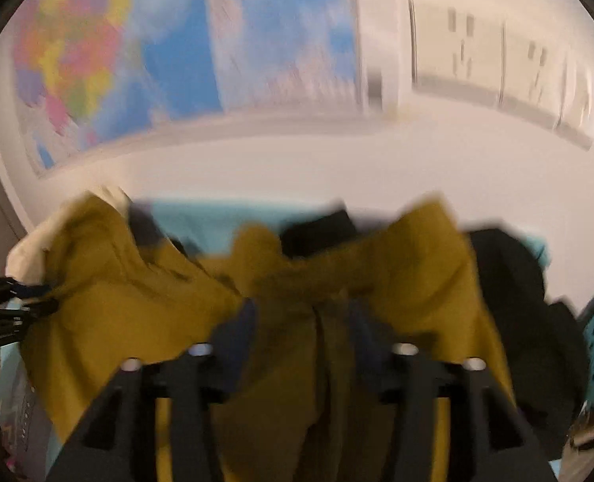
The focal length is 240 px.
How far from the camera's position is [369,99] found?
0.633 ft

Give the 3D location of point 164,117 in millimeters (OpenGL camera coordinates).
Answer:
(-159, 150, -234)

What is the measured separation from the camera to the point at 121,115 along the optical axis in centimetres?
22.6

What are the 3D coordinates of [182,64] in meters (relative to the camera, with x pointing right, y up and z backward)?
(-0.116, 0.181, -0.179)

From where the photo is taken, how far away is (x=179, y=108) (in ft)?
0.73

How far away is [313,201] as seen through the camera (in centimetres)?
28.9

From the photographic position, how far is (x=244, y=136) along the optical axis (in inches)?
9.85

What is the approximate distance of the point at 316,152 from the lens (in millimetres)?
251

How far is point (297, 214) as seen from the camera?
27.3 cm

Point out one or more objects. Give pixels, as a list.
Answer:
- black garment [513,280]

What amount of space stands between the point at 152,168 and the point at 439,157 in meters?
0.38

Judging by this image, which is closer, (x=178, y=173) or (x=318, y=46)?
(x=318, y=46)

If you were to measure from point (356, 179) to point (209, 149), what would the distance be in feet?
0.59

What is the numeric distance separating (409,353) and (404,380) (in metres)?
0.01

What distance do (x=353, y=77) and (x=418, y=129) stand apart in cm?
8.3

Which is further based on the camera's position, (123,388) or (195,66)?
(195,66)

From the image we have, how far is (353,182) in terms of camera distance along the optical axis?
0.891 feet

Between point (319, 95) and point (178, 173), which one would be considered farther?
point (178, 173)
